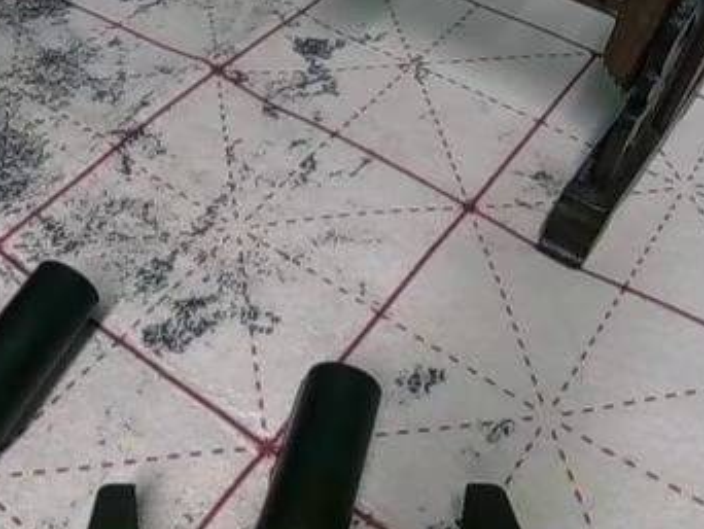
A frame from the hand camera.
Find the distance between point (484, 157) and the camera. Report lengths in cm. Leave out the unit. 26.7
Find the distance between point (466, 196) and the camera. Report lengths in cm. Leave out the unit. 25.5
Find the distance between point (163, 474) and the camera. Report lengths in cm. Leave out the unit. 18.9
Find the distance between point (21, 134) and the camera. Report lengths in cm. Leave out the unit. 25.3
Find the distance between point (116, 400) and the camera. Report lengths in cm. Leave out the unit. 19.9
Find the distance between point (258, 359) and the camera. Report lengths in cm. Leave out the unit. 21.1
